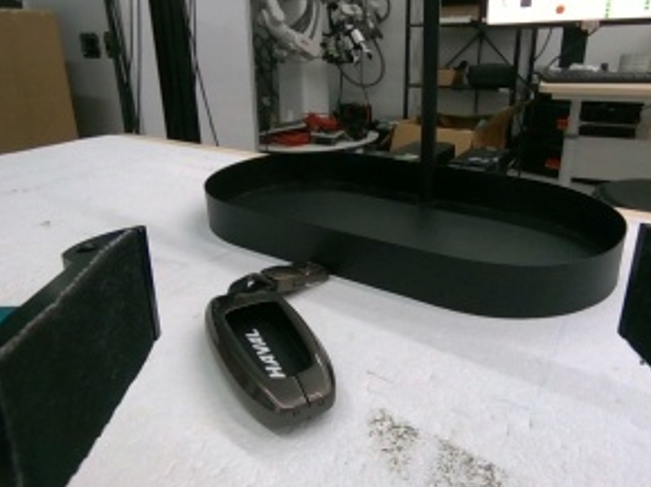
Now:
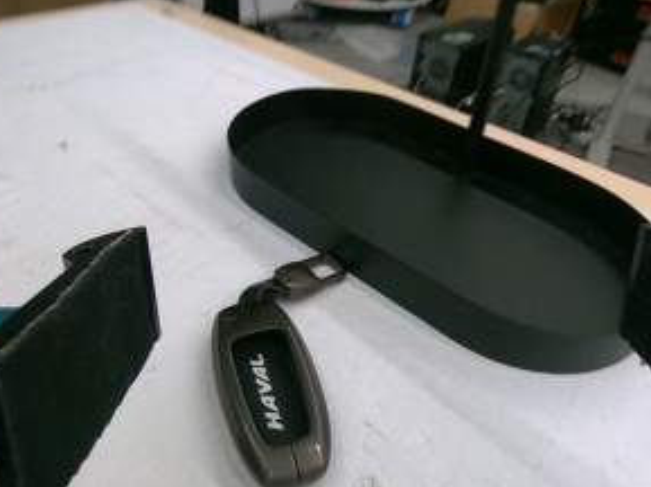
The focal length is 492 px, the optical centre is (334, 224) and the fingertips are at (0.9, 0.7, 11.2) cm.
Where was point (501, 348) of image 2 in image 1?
[487, 301]
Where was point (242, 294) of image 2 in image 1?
[230, 286]
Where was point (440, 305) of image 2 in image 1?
[422, 273]
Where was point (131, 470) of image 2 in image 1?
[132, 434]
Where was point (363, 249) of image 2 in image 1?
[343, 253]
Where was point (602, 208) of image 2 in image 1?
[561, 203]
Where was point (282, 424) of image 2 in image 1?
[283, 373]
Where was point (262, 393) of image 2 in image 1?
[260, 354]
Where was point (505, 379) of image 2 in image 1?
[496, 327]
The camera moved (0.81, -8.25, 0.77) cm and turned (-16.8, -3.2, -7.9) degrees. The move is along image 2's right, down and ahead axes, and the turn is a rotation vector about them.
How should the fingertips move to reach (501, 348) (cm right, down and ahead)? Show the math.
Same point in image 1: (487, 301)
Lens distortion: small
Without the rotation = (487, 301) rotated by (16.8, 3.2, 7.9) degrees = (514, 179)
Shift in y = 179 - 348 = -169 px
Pixels from centre = 179 - 224 = -45 px
Depth = (focal length * move down - pixels from centre * move ahead) / shift = (492 * (-8.25) - (-45) * 0.77) / (-169) = (-4059 - (-34.65)) / (-169) = -4024.35 / (-169) = 23.8 cm
Right of the camera = (x - centre x) * depth / focal length = (501 - 334) * 23.8 / 492 = 8.1 cm
Down from the camera = (y - centre y) * depth / focal length = (348 - 224) * 23.8 / 492 = 6.0 cm
Offset = (right, down, depth) - fingertips = (8.1, 6.0, 23.8) - (0.9, 0.7, 11.2) = (7.2, 5.3, 12.6) cm
Between the fingers? no
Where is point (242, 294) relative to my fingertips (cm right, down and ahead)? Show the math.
Same point in image 1: (230, 286)
Lens distortion: small
Without the rotation = (230, 286) rotated by (16.8, 3.2, 7.9) degrees = (260, 128)
Shift in y = 128 - 294 = -166 px
Pixels from centre = 128 - 224 = -96 px
Depth = (focal length * move down - pixels from centre * move ahead) / shift = (492 * (-8.25) - (-96) * 0.77) / (-166) = (-4059 - (-73.92)) / (-166) = -3985.08 / (-166) = 24.0 cm
Right of the camera = (x - centre x) * depth / focal length = (242 - 334) * 24.0 / 492 = -4.5 cm
Down from the camera = (y - centre y) * depth / focal length = (294 - 224) * 24.0 / 492 = 3.4 cm
Offset = (right, down, depth) - fingertips = (-4.5, 3.4, 24.0) - (0.9, 0.7, 11.2) = (-5.4, 2.7, 12.8) cm
Between the fingers? no
